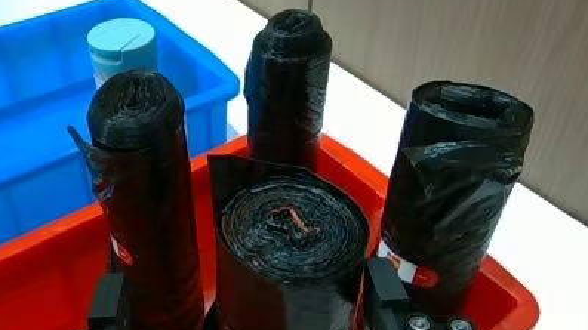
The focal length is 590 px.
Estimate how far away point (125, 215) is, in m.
0.236
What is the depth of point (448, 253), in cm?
23.7
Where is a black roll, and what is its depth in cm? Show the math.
Position in the image: (288, 64)
Endpoints: (246, 81), (325, 92)
Size in pixels = sqrt((325 - 246)^2 + (92 - 81)^2) = 80 px
Actual size: about 3.9 cm
Depth = focal length * actual size / size in pixels = 590 * 3.9 / 80 = 28.8 cm
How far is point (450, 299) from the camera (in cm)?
25.3
